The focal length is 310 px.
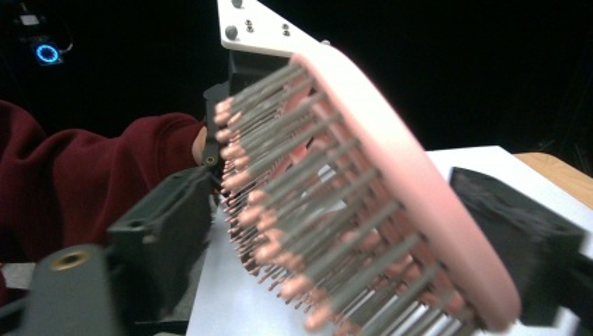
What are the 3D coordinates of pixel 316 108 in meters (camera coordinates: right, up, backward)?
(0.005, 0.015, -0.075)

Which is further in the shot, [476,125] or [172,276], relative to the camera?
[476,125]

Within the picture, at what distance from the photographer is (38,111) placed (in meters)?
1.013

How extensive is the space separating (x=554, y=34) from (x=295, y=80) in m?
1.436

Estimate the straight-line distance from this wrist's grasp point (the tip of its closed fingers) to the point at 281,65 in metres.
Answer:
0.102

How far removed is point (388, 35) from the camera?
1.017 meters

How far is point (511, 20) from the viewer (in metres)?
1.043

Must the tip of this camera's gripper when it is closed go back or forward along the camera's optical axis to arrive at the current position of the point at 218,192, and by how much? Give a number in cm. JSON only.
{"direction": "forward", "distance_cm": 7.1}

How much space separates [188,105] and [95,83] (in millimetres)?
299

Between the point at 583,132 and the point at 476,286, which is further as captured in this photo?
the point at 583,132

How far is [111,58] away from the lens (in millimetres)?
964

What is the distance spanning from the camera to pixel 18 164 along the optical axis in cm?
29.3

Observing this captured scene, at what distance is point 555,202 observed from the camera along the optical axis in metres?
0.411

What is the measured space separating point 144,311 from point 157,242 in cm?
1.9

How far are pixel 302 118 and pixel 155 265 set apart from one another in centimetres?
4.9

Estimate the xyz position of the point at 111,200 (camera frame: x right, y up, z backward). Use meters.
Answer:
(-0.181, -0.033, -0.296)

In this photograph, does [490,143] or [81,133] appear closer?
[81,133]

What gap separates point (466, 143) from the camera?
1.276 m

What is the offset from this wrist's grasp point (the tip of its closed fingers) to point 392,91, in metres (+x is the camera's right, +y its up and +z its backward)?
(0.345, 0.284, -1.000)

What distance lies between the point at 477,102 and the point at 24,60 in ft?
5.166

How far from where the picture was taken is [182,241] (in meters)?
0.079

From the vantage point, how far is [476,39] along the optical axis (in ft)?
3.488

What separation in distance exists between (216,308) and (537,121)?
1487 mm

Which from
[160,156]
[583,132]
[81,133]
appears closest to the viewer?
[160,156]

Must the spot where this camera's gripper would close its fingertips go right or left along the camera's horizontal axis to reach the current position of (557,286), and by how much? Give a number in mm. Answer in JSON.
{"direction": "right", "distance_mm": 47}

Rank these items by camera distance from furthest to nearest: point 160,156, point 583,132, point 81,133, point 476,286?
1. point 583,132
2. point 81,133
3. point 160,156
4. point 476,286

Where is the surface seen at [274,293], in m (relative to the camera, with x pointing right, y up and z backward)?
(-0.022, -0.130, -0.314)
